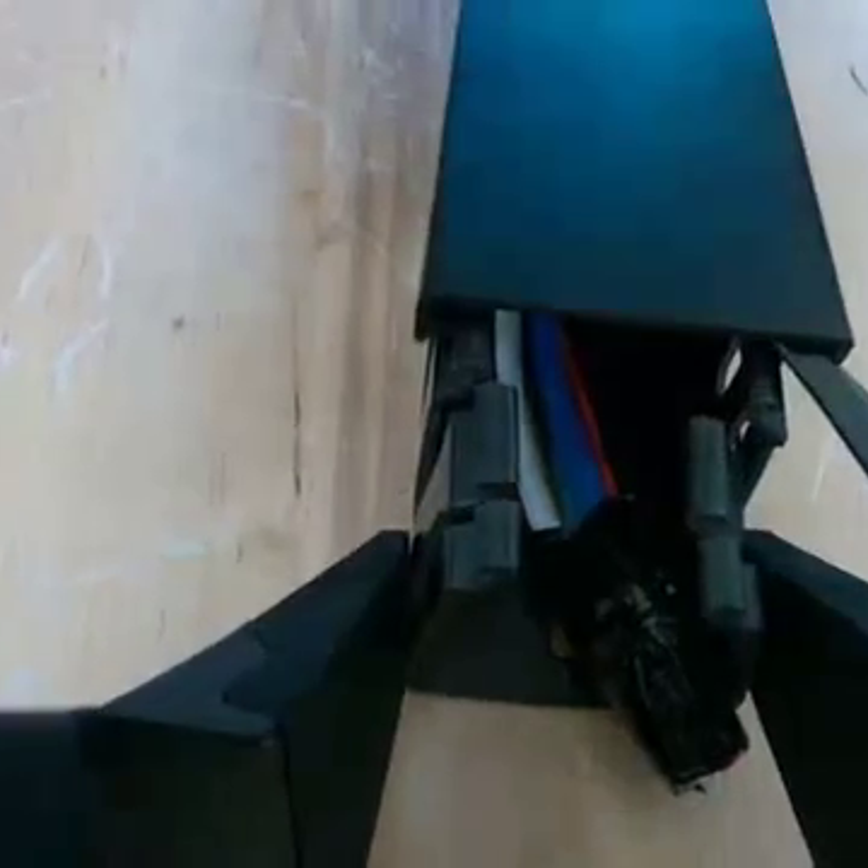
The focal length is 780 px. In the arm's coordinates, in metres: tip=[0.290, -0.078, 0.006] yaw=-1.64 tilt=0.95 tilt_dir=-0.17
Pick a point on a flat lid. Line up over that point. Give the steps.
Flat lid: pixel (628, 145)
Spot straight below the gripper: (561, 577)
Gap right in the image ≈ 0.006 m
Gap up in the image ≈ 0.054 m
Image right, in the arm's axes = (cos(yaw), sin(yaw)) = (cos(-1.64), sin(-1.64)) = (-0.069, -0.998)
Image up, in the arm's axes = (-sin(yaw), cos(yaw)) = (0.998, -0.069)
Move = gap right * image right + gap up * image up = 0.006 * (-0.069, -0.998) + 0.054 * (0.998, -0.069) = (0.053, -0.010) m
New position = tip + move = (0.290, -0.078) + (0.053, -0.010) = (0.343, -0.088) m
Length of the move = sqrt(0.053^2 + (-0.010)^2) = 0.054 m
Lined up already (within 0.02 m)? 0.054 >= 0.02, so no
